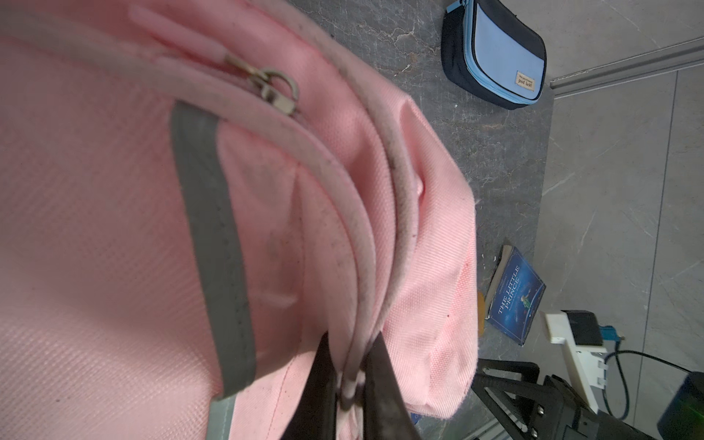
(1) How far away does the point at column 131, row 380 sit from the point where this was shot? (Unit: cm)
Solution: 8.2 cm
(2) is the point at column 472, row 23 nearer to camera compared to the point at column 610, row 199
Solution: Yes
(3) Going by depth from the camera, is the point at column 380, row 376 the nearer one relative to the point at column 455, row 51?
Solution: Yes
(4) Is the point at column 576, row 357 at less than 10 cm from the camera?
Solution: No
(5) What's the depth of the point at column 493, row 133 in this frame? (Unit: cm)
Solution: 45.2 cm
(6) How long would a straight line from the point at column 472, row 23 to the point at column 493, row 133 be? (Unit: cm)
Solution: 19.4 cm
